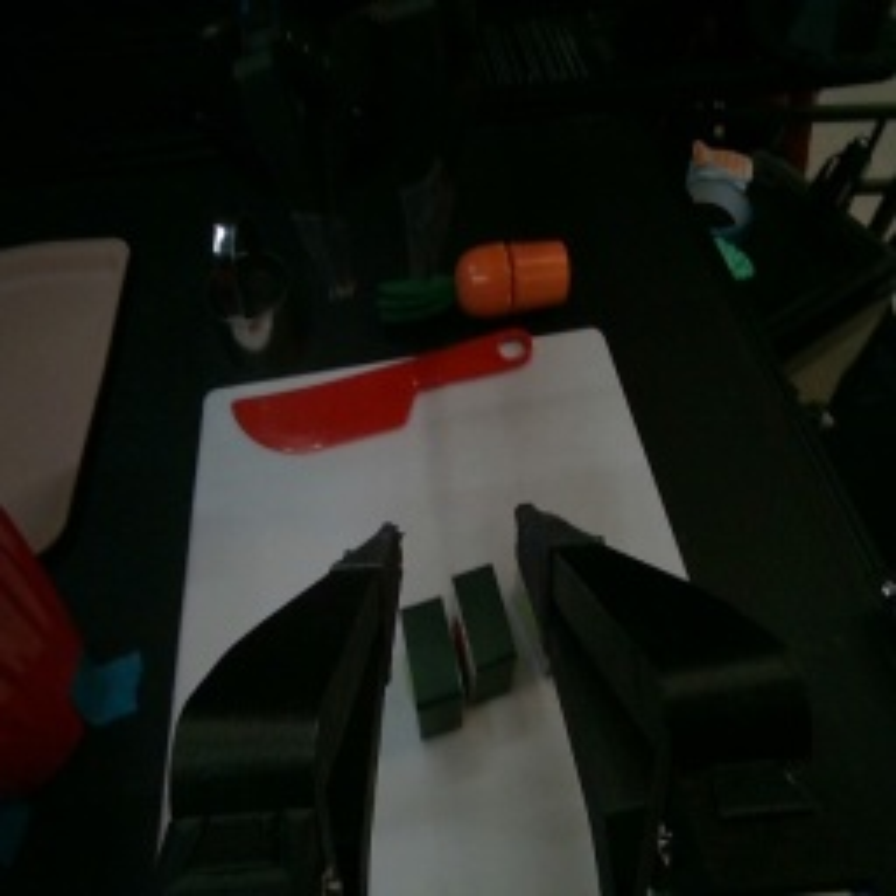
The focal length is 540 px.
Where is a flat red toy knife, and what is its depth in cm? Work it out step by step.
Position in the image: (369, 397)
Edges: (249, 433), (527, 361)
Size in pixels = √((527 - 249)² + (433 - 361)²) = 287 px
True size ≈ 17.3 cm
Distance = focal length · true size / size in pixels = 540 · 17.3 / 287 = 32.6 cm
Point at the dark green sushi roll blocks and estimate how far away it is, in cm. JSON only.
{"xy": [432, 656], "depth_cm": 22.3}
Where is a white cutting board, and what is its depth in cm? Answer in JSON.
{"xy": [302, 530], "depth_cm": 29.3}
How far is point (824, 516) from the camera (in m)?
0.292
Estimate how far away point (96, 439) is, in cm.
32.7
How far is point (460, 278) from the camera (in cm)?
35.1
